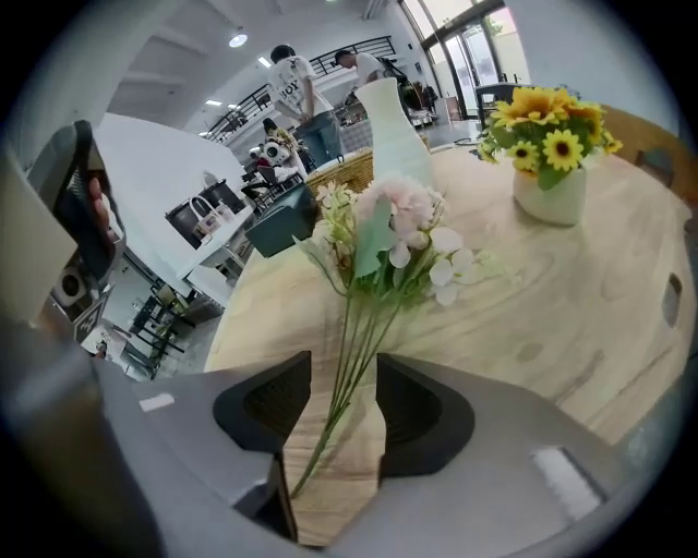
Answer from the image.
### Which has the lower depth value, the surface at x=496, y=218 or the stems at x=339, y=376? Answer in JSON.
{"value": "stems at x=339, y=376"}

### the depth at the surface at x=224, y=183 (cm)? Answer in JSON.
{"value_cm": 220.2}

### In terms of distance to the camera, which is greater: the surface at x=237, y=177 or the surface at x=461, y=366? Answer in JSON.
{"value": "surface at x=237, y=177"}

### Of the surface at x=408, y=172 and the surface at x=470, y=291, which sits deeper in the scene? Answer in JSON.
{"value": "surface at x=408, y=172"}

### Find the depth of the surface at x=353, y=149. [cm] Answer in JSON.
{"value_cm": 163.0}

